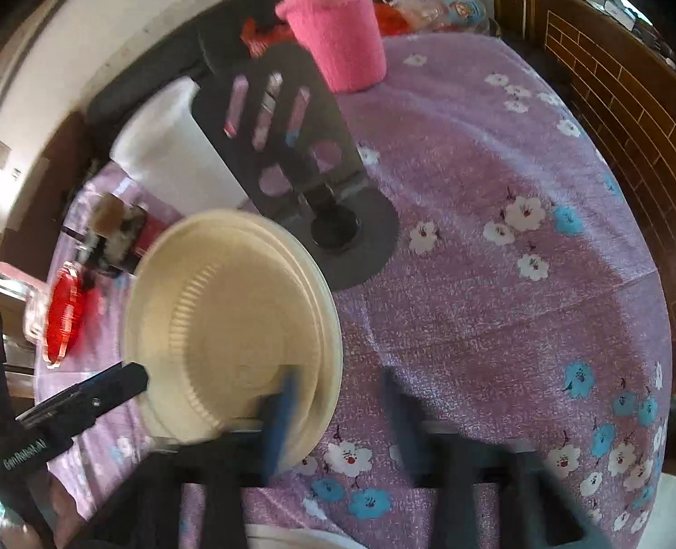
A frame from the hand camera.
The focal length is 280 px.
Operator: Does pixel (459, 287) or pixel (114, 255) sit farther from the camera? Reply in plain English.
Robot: Pixel (114, 255) is farther.
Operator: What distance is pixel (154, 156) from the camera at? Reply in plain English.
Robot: Depth: 145 millimetres.
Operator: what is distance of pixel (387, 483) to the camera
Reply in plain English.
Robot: I'd say 118 millimetres.
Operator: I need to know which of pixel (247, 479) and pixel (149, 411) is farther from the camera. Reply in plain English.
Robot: That's pixel (149, 411).
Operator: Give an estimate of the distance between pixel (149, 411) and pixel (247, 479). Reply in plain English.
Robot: approx 113 millimetres
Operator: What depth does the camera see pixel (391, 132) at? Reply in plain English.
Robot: Close to 198 millimetres.
